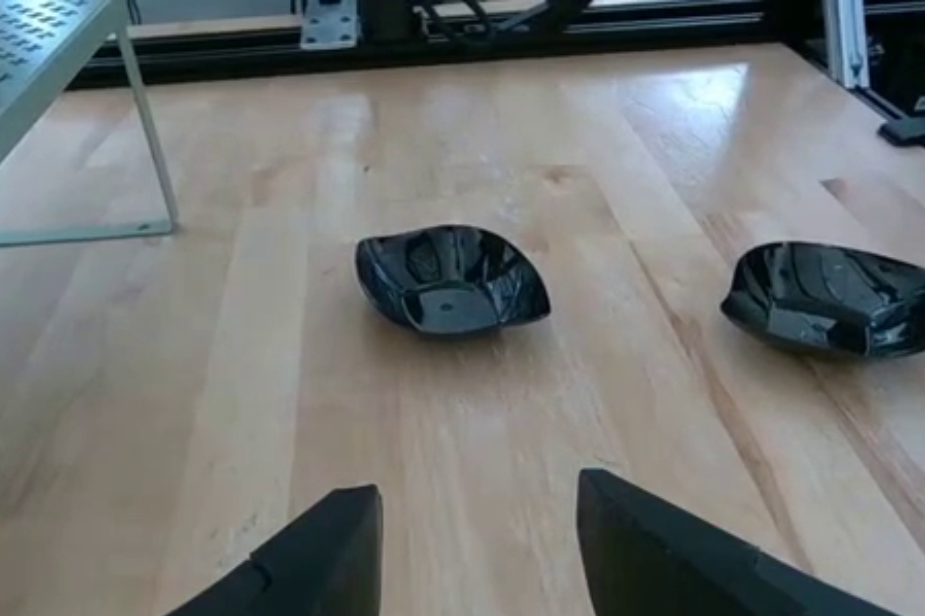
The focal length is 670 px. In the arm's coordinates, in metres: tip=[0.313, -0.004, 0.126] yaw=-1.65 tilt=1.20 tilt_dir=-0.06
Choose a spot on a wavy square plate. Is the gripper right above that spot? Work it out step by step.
Wavy square plate: at (450, 279)
Where the gripper would land: below the picture
Error right in the picture: about 0.004 m
Error up in the picture: about 0.223 m
Picture right, in the arm's axes = (cos(yaw), sin(yaw)) = (cos(-1.65), sin(-1.65)) = (-0.079, -0.997)
Picture up, in the arm's axes = (-sin(yaw), cos(yaw)) = (0.997, -0.079)
Move = error right * picture right + error up * picture up = 0.004 * (-0.079, -0.997) + 0.223 * (0.997, -0.079) = (0.222, -0.022) m
Target = tip + move = (0.313, -0.004) + (0.222, -0.022) = (0.535, -0.026) m
Length of the move = sqrt(0.222^2 + (-0.022)^2) = 0.223 m
Lined up (within 0.02 m)? 0.223 >= 0.02, so no
